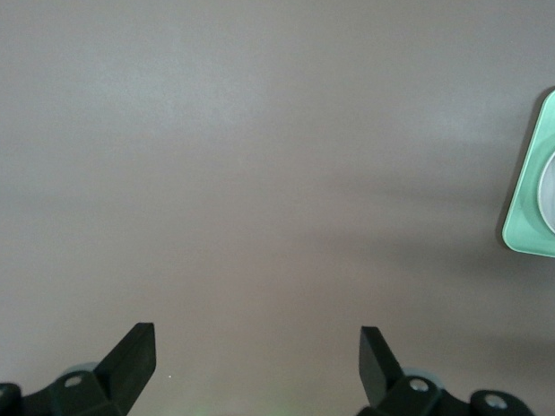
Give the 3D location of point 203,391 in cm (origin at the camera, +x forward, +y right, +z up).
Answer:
(65.9, -14.1, -35.3)

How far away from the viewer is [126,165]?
1.896 feet

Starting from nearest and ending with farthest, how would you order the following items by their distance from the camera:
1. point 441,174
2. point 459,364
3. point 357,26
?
point 357,26, point 441,174, point 459,364

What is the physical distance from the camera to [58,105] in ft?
1.84

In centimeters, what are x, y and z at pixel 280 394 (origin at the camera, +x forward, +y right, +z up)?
(65.4, 0.5, -35.6)

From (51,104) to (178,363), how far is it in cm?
50.3

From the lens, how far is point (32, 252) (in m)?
0.61

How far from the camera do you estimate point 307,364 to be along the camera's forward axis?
0.64 meters

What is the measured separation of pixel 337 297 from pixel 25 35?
0.66 meters

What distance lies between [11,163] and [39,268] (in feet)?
0.62

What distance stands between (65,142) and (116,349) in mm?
559

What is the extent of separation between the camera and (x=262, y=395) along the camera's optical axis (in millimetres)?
656

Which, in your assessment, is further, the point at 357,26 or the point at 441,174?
the point at 441,174

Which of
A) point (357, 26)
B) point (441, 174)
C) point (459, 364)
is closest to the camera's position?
point (357, 26)

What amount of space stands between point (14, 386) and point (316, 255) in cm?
51.5

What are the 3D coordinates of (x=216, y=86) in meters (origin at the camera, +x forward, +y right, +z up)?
(0.547, -0.095, 0.190)

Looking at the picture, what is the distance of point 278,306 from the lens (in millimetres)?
618

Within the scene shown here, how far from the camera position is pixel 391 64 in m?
0.53

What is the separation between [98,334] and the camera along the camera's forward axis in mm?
644

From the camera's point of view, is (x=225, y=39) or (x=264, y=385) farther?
(x=264, y=385)

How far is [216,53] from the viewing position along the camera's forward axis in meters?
0.54

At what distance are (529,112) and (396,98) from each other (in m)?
0.21
